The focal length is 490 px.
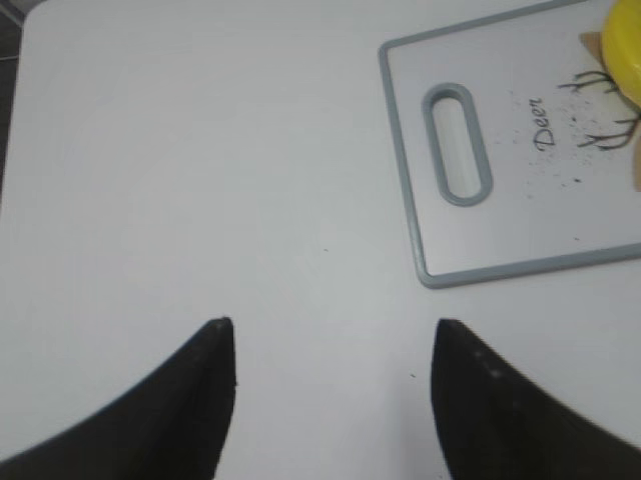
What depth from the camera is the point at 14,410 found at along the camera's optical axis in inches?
15.74

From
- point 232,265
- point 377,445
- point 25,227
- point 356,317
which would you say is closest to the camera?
point 377,445

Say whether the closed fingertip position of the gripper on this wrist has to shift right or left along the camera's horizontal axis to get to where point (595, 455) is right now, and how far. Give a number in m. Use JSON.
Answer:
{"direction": "right", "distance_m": 0.034}

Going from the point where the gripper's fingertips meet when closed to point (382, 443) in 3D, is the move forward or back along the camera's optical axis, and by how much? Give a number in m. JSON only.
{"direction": "forward", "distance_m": 0.216}

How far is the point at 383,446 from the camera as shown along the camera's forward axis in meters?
0.336

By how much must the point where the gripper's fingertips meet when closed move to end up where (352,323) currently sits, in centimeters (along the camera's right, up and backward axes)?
(1.9, -4.1, -24.6)

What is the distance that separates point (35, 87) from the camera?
511 millimetres

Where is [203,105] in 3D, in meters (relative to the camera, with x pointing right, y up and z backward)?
(-0.111, 0.112, -0.458)

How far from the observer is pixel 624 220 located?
1.130 ft

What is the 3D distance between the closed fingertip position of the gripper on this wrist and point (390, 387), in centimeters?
24.5

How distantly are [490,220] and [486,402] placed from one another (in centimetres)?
29.6

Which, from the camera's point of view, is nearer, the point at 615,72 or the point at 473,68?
the point at 615,72

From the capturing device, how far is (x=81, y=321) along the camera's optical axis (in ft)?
1.355

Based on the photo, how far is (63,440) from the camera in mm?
70

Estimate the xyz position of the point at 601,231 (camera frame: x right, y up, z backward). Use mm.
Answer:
(193, -4, -345)

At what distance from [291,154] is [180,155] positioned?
0.105 meters

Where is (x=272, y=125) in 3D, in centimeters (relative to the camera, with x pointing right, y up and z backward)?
(-4.5, 8.9, -43.6)

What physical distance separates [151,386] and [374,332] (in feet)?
0.943

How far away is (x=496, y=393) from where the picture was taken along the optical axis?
0.084 meters

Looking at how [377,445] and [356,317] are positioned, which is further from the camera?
[356,317]

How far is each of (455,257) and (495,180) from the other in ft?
0.222

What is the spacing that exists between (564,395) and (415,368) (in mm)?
96

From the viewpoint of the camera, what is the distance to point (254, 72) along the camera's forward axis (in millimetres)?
458

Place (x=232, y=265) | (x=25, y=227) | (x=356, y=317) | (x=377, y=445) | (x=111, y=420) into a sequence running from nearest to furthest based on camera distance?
(x=111, y=420), (x=377, y=445), (x=356, y=317), (x=232, y=265), (x=25, y=227)

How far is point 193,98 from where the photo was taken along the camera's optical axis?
463 millimetres

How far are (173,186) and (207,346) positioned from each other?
35.8cm
